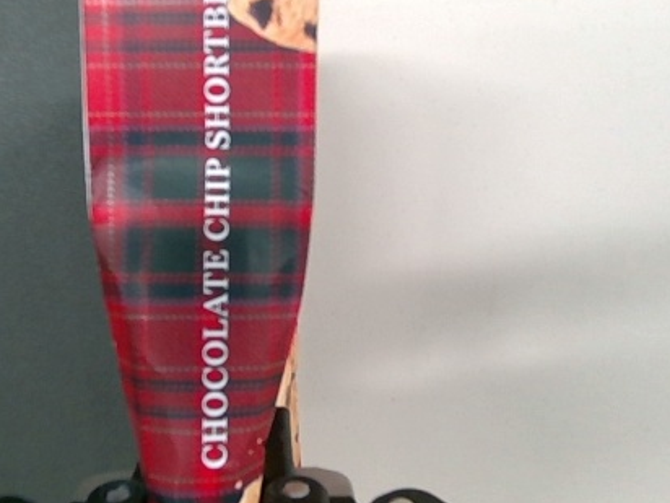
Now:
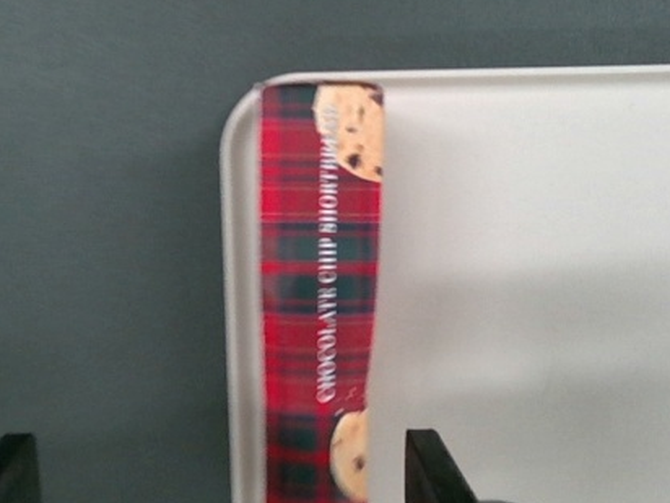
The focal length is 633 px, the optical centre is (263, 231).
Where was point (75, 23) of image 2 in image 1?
out of view
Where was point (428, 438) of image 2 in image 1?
on the gripper
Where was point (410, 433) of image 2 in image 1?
on the gripper
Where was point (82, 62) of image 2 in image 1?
out of view
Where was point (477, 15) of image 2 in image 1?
out of view
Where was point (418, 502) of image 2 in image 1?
on the gripper
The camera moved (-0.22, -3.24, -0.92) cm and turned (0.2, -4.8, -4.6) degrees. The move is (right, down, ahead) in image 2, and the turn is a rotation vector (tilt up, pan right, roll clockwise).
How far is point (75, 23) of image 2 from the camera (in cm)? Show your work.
Match in image 1: out of view, so can't triangulate
Depth by eye ~ 26.3 cm
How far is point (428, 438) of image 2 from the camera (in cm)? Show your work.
Match in image 1: it moves with the camera, so can't triangulate
Depth by eye ~ 13.8 cm
